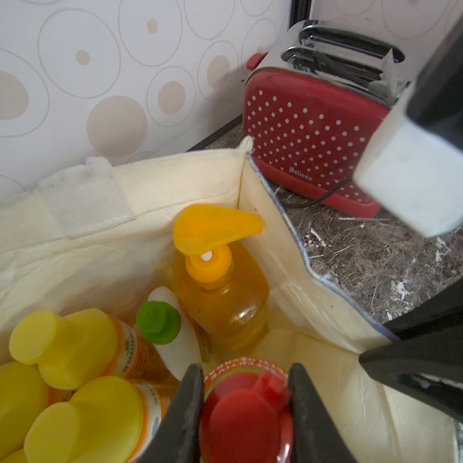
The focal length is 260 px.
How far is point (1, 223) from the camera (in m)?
0.129
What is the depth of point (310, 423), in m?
0.067
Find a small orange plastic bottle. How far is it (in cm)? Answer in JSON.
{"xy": [221, 286], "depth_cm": 20.3}
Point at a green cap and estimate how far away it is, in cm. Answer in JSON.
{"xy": [159, 319], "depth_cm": 19.8}
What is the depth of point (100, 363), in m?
0.186
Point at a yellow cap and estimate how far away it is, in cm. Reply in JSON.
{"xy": [90, 428], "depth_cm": 14.0}
